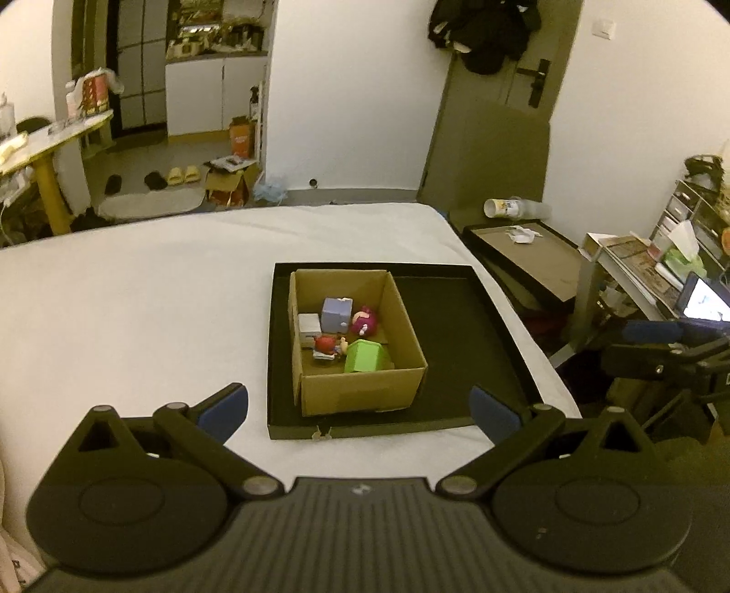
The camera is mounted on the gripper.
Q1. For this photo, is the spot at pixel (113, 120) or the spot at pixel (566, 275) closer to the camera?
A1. The spot at pixel (566, 275) is closest.

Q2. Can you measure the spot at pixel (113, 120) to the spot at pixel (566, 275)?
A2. I'd say 12.3 feet.

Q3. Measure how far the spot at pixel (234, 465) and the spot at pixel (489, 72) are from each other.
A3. About 5.5 feet, straight-line.

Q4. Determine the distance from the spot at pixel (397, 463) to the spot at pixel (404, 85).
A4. About 5.8 feet, straight-line.

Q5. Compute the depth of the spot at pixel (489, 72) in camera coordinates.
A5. Estimated at 3.9 feet.

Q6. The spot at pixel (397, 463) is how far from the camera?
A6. The camera is 1.4 feet from the spot at pixel (397, 463).

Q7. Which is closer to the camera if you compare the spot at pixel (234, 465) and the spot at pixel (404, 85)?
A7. Closer: the spot at pixel (234, 465)

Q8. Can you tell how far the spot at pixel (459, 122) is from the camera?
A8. It's about 5.0 feet away.

